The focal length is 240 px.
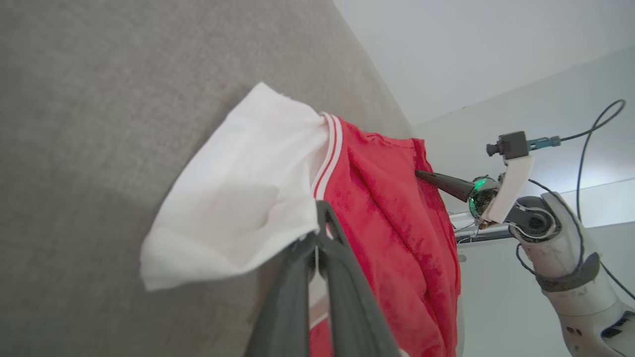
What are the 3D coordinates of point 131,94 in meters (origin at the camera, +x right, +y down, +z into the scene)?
(-0.075, -0.030, 0.097)

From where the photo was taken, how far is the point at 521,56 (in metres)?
0.562

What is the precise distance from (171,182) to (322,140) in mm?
97

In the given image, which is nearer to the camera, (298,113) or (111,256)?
(111,256)

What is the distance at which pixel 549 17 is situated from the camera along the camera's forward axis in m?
0.483

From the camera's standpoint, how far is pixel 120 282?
8.6cm

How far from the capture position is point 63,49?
0.273ft

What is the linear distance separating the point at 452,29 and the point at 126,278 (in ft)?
2.206

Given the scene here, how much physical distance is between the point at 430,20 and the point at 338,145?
51.2 cm

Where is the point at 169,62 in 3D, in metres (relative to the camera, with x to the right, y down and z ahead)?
(-0.068, -0.049, 0.111)

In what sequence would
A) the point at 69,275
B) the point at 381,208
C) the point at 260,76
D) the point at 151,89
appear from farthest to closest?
the point at 381,208
the point at 260,76
the point at 151,89
the point at 69,275

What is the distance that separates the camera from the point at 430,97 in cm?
68.7

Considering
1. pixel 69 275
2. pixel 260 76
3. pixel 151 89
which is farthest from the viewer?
pixel 260 76

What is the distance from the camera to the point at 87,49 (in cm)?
8.9

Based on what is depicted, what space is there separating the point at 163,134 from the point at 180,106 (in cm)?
1.6

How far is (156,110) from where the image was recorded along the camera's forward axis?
103 millimetres

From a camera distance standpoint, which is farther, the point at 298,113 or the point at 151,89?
the point at 298,113

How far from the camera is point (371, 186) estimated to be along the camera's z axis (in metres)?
0.218

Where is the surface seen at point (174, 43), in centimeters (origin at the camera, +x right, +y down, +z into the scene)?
(-6.8, -6.0, 11.5)

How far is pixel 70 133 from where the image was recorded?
81 millimetres

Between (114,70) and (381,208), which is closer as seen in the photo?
(114,70)

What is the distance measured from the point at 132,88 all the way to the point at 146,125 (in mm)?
16

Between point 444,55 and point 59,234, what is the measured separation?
0.702 meters
